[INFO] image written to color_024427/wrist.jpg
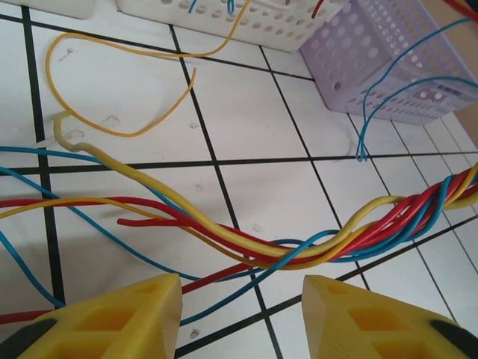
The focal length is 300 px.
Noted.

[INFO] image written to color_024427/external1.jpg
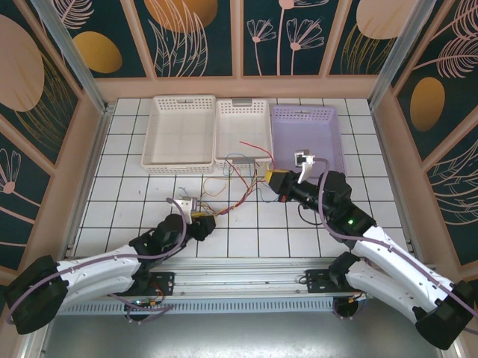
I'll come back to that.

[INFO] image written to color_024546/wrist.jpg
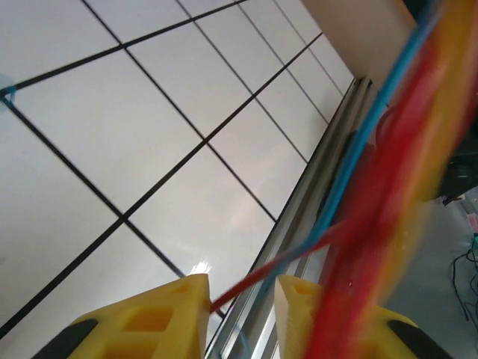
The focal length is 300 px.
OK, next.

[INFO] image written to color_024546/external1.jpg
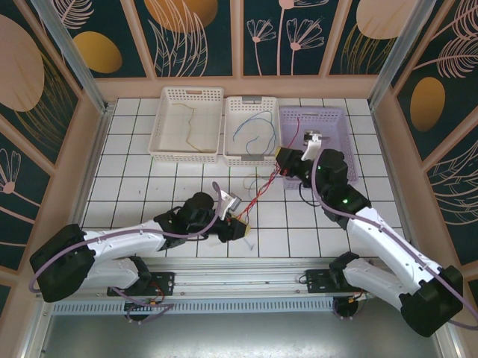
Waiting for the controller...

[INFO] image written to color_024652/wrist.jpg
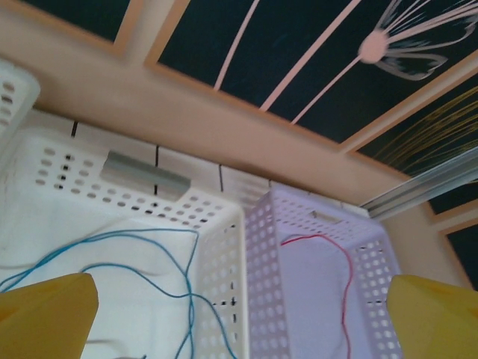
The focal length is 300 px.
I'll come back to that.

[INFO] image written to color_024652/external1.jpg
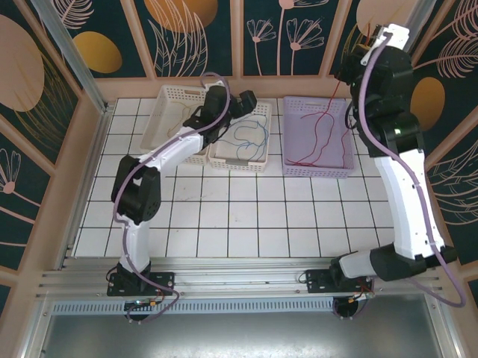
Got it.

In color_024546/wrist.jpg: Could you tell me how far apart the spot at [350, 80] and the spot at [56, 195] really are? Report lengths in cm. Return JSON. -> {"result_cm": 49.8}
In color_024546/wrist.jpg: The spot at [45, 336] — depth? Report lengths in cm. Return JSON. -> {"result_cm": 14.4}
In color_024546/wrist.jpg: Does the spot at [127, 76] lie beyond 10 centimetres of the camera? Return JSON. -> {"result": true}
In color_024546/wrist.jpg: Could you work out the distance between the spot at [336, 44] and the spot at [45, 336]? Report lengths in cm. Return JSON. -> {"result_cm": 62.6}
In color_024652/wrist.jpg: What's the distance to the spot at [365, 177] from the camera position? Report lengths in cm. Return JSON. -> {"result_cm": 58.1}
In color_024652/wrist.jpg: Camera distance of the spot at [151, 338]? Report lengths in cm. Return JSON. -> {"result_cm": 27.6}
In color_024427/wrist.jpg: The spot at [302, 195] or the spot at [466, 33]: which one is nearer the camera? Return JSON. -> {"result": "spot at [302, 195]"}
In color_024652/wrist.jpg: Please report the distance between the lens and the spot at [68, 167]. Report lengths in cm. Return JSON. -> {"result_cm": 25.9}
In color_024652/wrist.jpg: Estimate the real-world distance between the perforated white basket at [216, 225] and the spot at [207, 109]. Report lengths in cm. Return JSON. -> {"result_cm": 14.2}
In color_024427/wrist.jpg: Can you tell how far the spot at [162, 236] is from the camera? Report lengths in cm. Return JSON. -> {"result_cm": 16.0}
